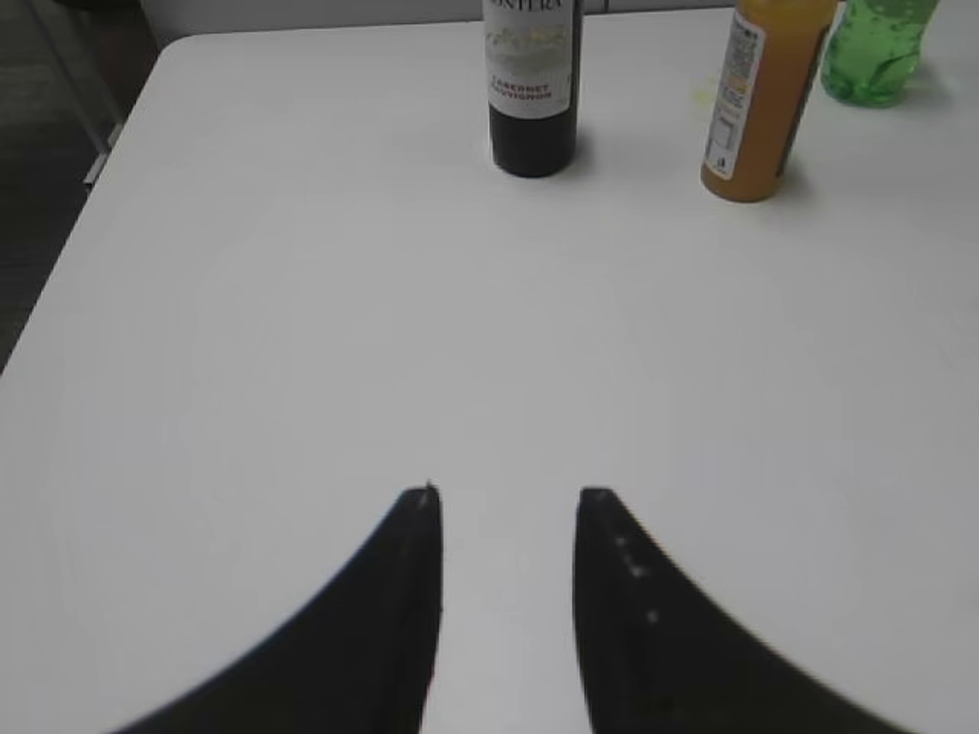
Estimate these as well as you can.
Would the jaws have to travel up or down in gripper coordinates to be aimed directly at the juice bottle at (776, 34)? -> up
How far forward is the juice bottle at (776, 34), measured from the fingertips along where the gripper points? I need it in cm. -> 34.0 cm
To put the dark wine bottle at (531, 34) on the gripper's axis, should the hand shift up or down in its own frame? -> up
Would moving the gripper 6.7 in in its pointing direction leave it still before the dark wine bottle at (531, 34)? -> yes
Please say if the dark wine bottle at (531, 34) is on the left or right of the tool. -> right
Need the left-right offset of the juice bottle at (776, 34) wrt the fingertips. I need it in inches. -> right by 5.8 in
